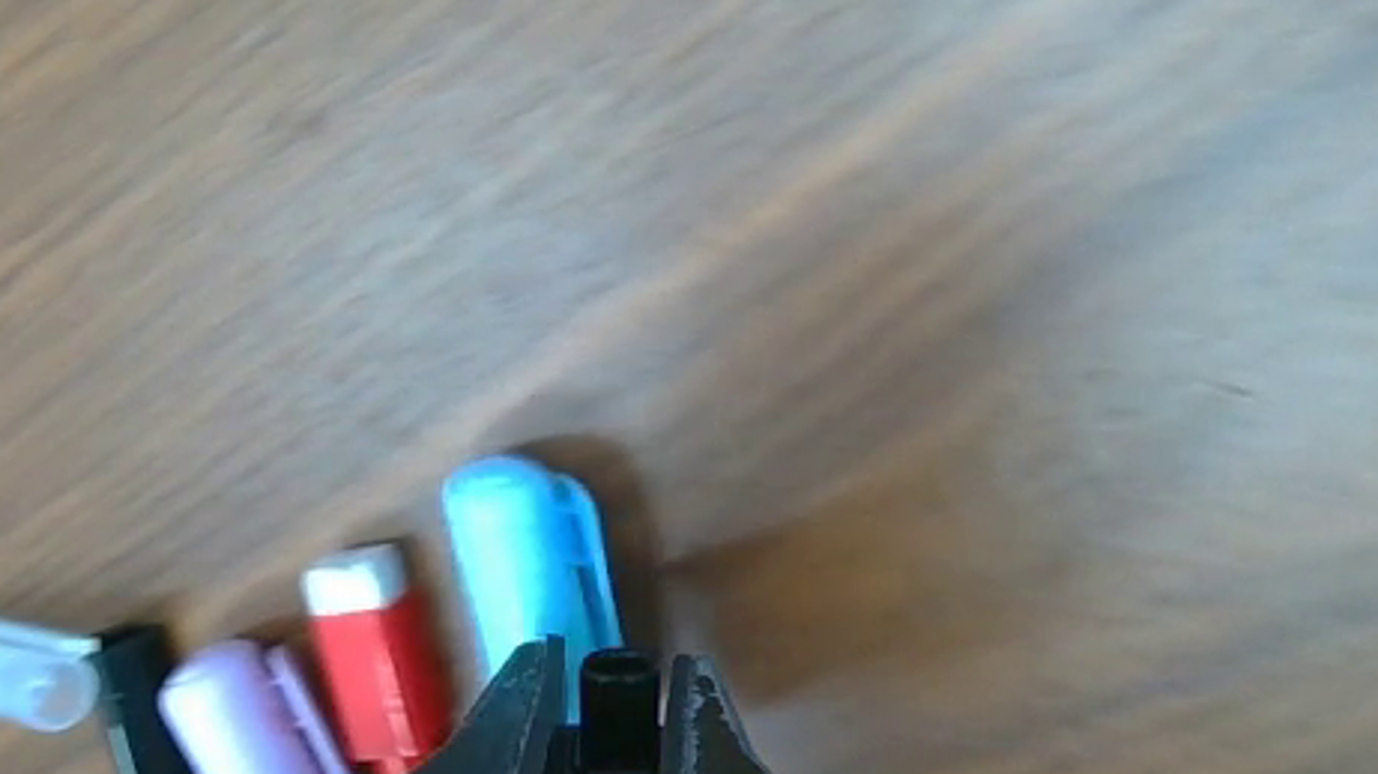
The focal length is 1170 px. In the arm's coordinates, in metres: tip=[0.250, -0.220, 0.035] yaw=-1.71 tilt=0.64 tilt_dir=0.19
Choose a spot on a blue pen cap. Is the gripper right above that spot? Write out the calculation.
Blue pen cap: pixel (524, 524)
Where the gripper would land: (621, 680)
Error right in the image ≈ -0.015 m
Error up in the image ≈ 0.018 m
Image right, in the arm's axes = (cos(yaw), sin(yaw)) = (cos(-1.71), sin(-1.71)) = (-0.139, -0.990)
Image up, in the arm's axes = (-sin(yaw), cos(yaw)) = (0.990, -0.139)
Move = error right × image right + error up × image up = -0.015 × (-0.139, -0.990) + 0.018 × (0.990, -0.139) = (0.020, 0.012) m
New position = tip + move = (0.250, -0.220) + (0.020, 0.012) = (0.270, -0.208) m
Length of the move = √(0.020² + 0.012²) = 0.023 m
Lined up (within 0.02 m)? 0.023 ≥ 0.02, so no
